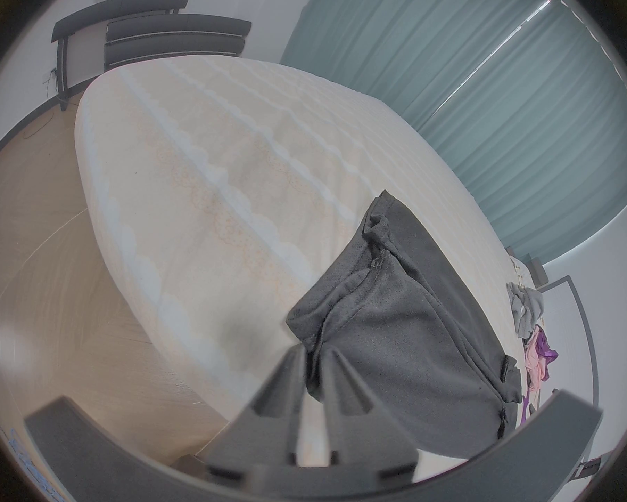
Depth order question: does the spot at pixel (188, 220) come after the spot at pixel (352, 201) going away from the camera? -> No.
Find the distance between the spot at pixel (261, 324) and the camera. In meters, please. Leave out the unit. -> 0.09
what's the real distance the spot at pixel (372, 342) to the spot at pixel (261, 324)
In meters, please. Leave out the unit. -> 0.07
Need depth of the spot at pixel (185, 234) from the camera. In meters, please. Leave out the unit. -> 0.09
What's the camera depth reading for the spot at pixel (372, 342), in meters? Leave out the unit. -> 0.10
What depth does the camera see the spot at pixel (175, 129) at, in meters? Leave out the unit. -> 0.11
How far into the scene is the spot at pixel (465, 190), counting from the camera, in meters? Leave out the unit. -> 0.84
